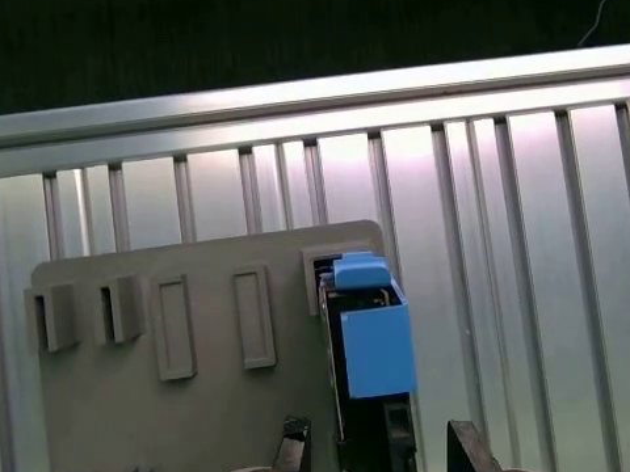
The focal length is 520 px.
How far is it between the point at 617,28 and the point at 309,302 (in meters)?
1.24

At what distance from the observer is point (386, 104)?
0.32 m

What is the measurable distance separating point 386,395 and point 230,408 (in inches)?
6.70

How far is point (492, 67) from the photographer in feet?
1.03

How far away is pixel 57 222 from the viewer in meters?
0.32

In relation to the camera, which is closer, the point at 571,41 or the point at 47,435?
the point at 47,435

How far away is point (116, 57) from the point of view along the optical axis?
45.60 inches

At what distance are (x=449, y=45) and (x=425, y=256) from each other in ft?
3.22

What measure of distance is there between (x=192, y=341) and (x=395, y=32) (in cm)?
103.1

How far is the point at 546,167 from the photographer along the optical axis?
1.032 ft

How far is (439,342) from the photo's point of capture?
314 millimetres

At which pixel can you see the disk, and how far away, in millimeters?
(373, 348), 156 millimeters

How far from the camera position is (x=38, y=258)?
31.7 centimetres

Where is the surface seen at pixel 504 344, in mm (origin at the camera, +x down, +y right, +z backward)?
(66, 116, -313)

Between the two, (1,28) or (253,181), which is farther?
(1,28)

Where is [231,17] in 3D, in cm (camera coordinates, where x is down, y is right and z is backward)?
(-49.0, -18.6, -115.6)

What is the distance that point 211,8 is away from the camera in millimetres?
1157
